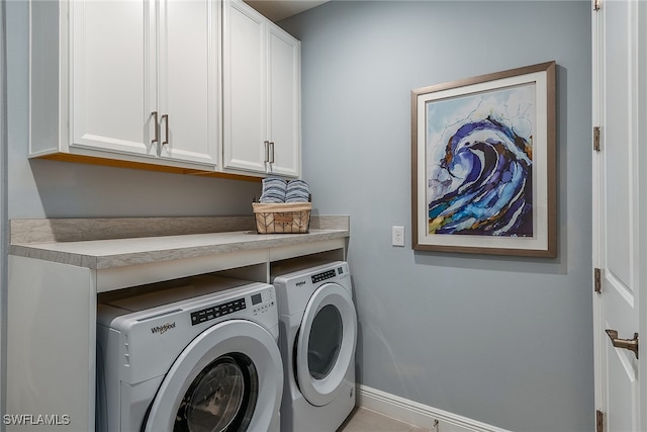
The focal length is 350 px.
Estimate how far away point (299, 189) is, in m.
2.07
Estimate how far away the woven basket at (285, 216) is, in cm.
193.5
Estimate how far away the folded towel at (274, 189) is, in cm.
202.1
